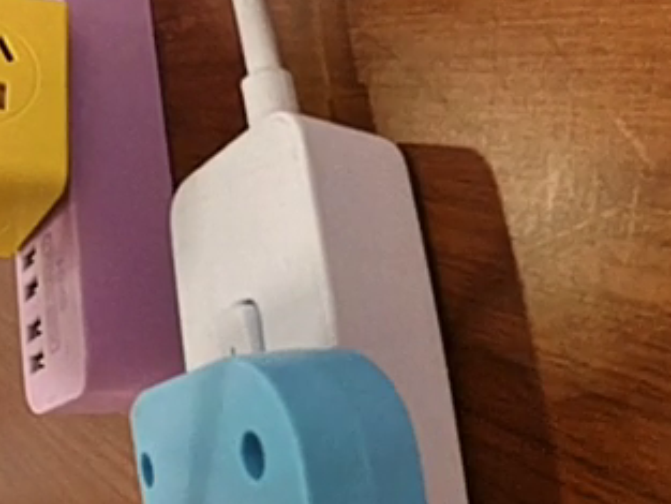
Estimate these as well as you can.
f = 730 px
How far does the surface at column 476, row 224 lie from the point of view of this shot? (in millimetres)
Roughly 121 millimetres

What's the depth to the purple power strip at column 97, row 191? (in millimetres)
Roughly 180 millimetres

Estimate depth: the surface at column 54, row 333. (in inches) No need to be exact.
Roughly 7 inches

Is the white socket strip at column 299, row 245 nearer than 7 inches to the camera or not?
Yes

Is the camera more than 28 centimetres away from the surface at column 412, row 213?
No

